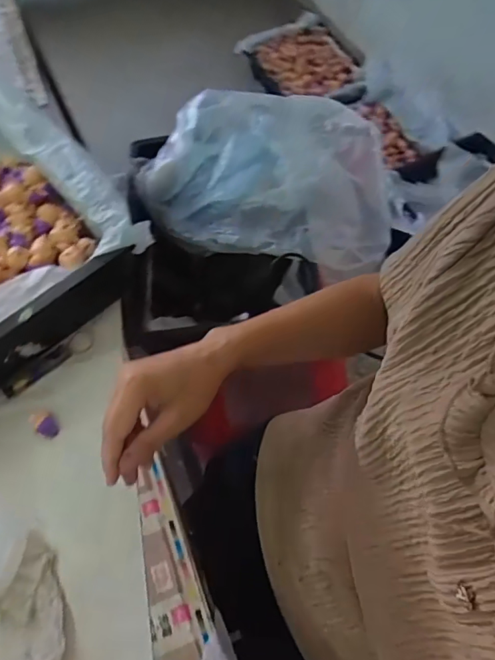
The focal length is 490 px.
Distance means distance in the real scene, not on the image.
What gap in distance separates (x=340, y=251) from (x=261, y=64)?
128.4cm

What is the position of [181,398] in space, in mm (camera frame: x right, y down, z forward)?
(-52, 55, 390)

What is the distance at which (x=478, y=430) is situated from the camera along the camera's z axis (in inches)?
10.59

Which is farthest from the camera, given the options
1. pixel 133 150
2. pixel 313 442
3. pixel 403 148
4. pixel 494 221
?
pixel 403 148

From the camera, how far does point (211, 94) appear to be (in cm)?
80.9

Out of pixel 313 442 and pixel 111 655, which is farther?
pixel 313 442

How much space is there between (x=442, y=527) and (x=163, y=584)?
0.265 meters

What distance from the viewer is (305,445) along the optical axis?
0.503 metres

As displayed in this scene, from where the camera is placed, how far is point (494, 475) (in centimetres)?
26.3

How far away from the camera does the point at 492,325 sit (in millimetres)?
265

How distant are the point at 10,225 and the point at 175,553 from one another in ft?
1.416

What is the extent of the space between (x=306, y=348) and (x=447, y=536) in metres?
0.202

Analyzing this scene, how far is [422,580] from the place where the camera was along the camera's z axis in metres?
0.356

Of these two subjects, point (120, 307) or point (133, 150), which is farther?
point (133, 150)

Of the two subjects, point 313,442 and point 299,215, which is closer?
point 313,442

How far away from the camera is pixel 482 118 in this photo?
47.09 inches

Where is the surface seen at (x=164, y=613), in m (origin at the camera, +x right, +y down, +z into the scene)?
(-0.073, 0.249, 0.427)

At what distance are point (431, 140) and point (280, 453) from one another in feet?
3.770

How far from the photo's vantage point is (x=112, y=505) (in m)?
0.479

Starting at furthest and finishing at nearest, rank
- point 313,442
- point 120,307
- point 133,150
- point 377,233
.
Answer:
point 133,150
point 377,233
point 120,307
point 313,442

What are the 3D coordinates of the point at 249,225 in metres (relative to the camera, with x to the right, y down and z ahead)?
(0.004, -0.169, 0.784)

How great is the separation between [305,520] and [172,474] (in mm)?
188

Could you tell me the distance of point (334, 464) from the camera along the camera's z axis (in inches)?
18.19
